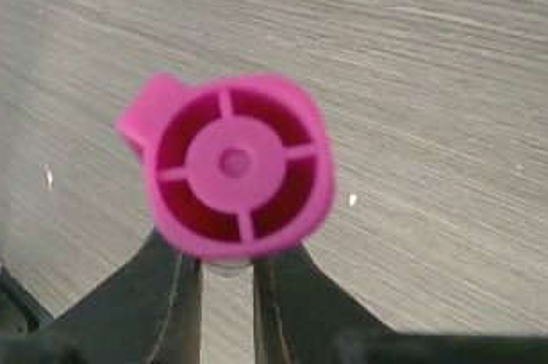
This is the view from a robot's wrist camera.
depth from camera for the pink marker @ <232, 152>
3.0 inches.
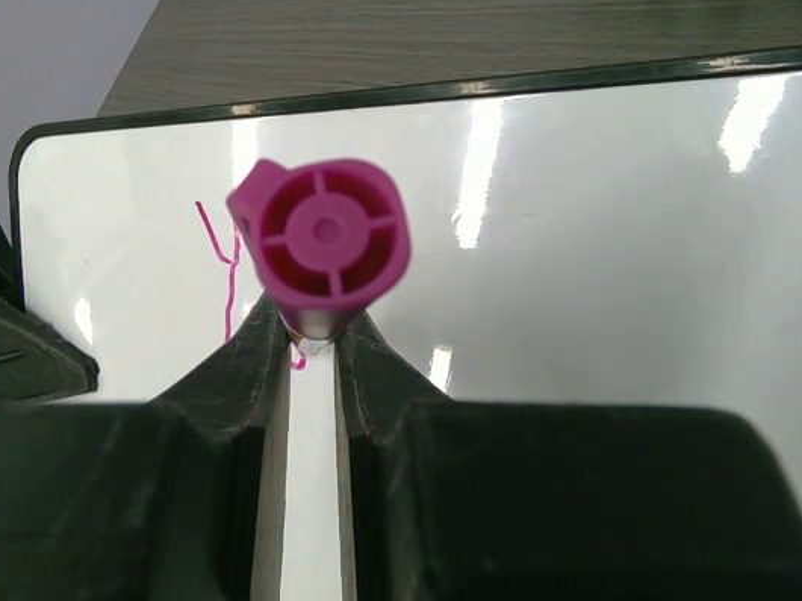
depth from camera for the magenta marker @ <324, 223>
2.5 inches.
